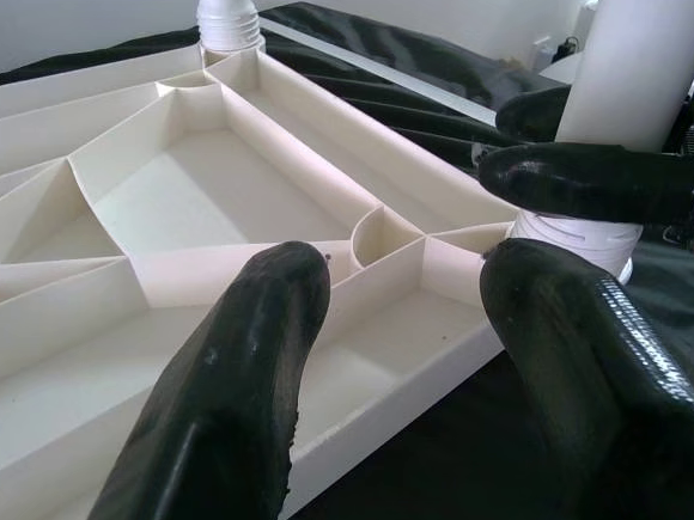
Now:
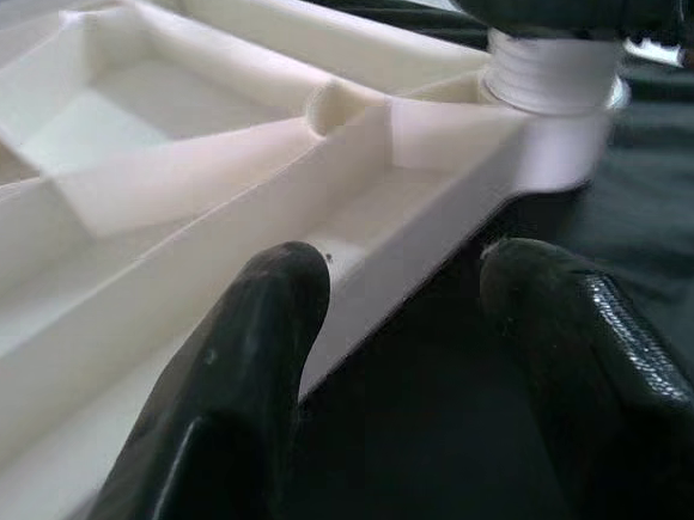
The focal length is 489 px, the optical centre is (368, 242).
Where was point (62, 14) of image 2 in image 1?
[156, 88]
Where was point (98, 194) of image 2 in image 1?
[165, 275]
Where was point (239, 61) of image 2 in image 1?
[301, 162]
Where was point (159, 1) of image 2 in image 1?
[240, 82]
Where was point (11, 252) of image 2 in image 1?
[85, 315]
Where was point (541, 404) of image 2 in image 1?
on the gripper
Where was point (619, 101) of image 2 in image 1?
[625, 276]
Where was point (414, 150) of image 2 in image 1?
[438, 283]
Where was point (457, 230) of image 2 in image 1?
[463, 368]
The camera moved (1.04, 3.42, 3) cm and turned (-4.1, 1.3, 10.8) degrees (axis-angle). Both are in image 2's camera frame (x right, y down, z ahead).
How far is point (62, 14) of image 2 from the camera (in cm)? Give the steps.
Match in image 1: (156, 88)
Lens distortion: small
Corrected for the turn = (156, 88) rotated by (4.1, -1.3, -10.8) degrees = (108, 92)
Parallax in y = 92 − 14 = 78 px
Pixels from centre = 92 − 242 = -150 px
Depth = (focal length × move down − pixels from centre × move ahead) ÷ parallax = (489 × 3.42 − (-150) × 3) ÷ 78 = (1672.38 − (-450)) ÷ 78 = 2122.38 ÷ 78 = 27.2 cm
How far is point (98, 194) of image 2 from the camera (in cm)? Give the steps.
Match in image 1: (165, 275)
Lens distortion: small
Corrected for the turn = (165, 275) rotated by (4.1, -1.3, -10.8) degrees = (160, 279)
Parallax in y = 279 − 194 = 85 px
Pixels from centre = 279 − 242 = 37 px
Depth = (focal length × move down − pixels from centre × move ahead) ÷ parallax = (489 × 3.42 − 37 × 3) ÷ 85 = (1672.38 − 111) ÷ 85 = 1561.38 ÷ 85 = 18.4 cm
